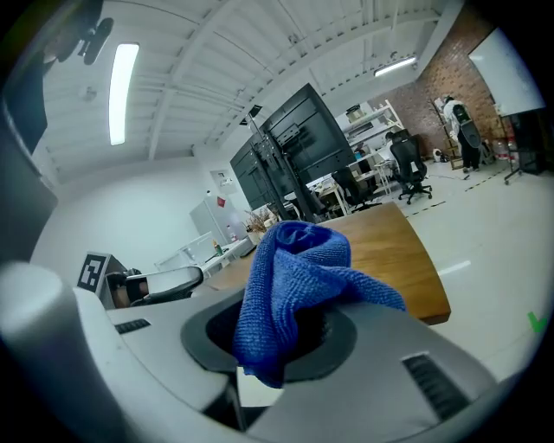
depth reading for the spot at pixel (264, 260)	8.8 cm
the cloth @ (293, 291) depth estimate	7.0 cm
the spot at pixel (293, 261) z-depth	8.1 cm
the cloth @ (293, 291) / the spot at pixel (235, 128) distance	315.2 cm
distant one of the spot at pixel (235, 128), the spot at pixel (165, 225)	the spot at pixel (235, 128)
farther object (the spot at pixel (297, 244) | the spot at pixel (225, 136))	the spot at pixel (225, 136)
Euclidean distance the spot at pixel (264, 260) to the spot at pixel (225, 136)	334.4 cm
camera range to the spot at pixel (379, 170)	235.1 cm
